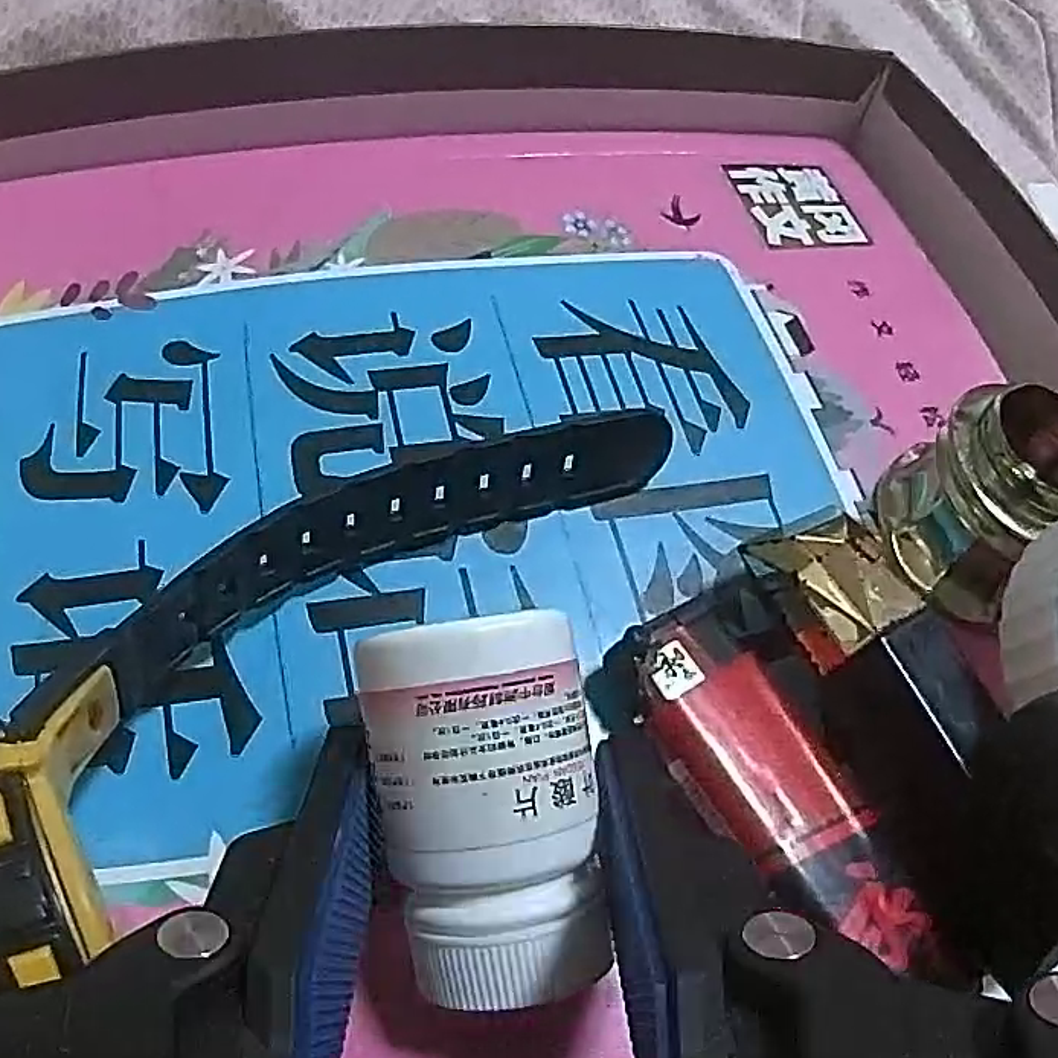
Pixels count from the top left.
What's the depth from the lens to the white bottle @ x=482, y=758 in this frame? 10.0cm
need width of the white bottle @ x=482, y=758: 2.5cm
